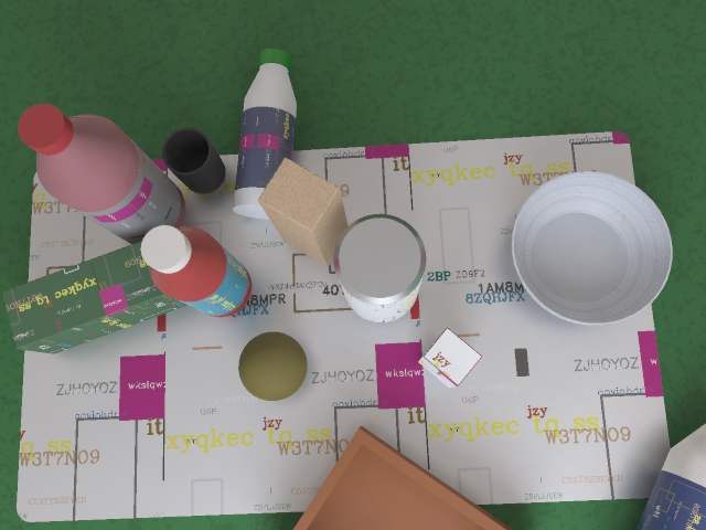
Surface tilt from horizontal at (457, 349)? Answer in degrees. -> ~0 degrees
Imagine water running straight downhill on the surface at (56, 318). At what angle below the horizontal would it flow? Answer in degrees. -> ~0 degrees
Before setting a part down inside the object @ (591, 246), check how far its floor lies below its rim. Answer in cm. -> ~4cm
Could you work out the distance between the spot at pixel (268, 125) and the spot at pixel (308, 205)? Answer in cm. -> ~14cm
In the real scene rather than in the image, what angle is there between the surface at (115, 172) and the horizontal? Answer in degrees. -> ~61 degrees
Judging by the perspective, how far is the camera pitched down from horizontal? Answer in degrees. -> ~78 degrees
